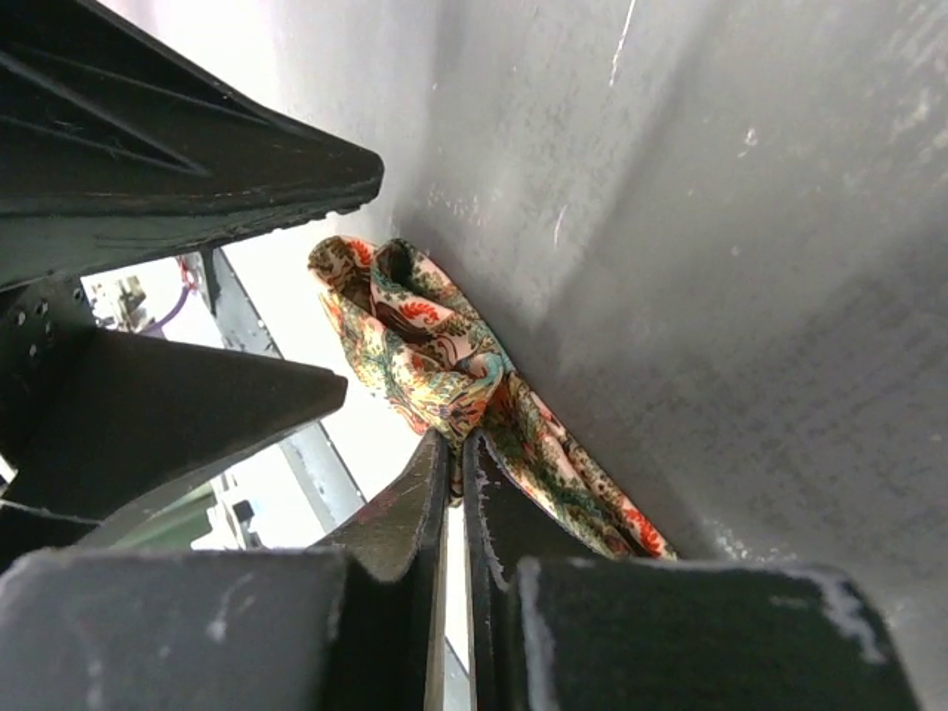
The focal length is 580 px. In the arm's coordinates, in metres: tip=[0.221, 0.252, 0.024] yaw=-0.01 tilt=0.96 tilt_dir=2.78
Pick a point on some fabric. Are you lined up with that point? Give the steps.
Fabric: pixel (416, 341)
Going straight down, the gripper lands at: (501, 418)
Offset right in the image: about -0.014 m
Offset up in the image: about 0.023 m
Image right, in the arm's axes = (cos(yaw), sin(yaw)) = (cos(-0.01), sin(-0.01)) = (1.000, -0.010)
Image up, in the arm's axes = (-sin(yaw), cos(yaw)) = (0.010, 1.000)
Move = offset right * image right + offset up * image up = -0.014 * (1.000, -0.010) + 0.023 * (0.010, 1.000) = (-0.014, 0.023) m
Goal = tip + move = (0.221, 0.252) + (-0.014, 0.023) = (0.207, 0.275) m
Length of the move = sqrt((-0.014)^2 + 0.023^2) = 0.027 m
Lined up (within 0.02 m)? 0.027 >= 0.02, so no
